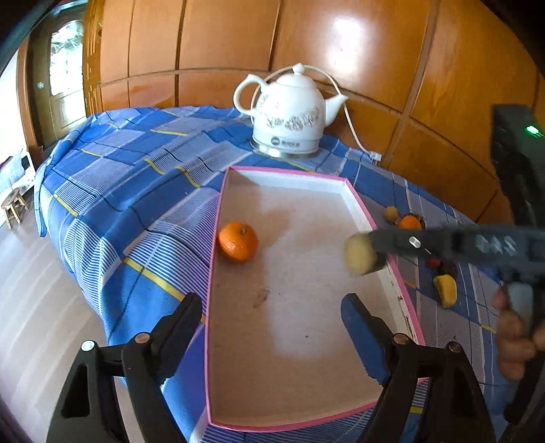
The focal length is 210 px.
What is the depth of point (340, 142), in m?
0.521
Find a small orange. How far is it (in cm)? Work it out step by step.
Location: (237, 239)
Edges: (224, 226), (253, 255)
Size in pixels = √((253 − 224)² + (255 − 226)²) = 41 px
True size ≈ 3.8 cm
Depth = focal length × true size / size in pixels = 210 × 3.8 / 41 = 19.5 cm
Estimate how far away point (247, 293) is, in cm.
18.7
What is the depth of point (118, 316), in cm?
15.6
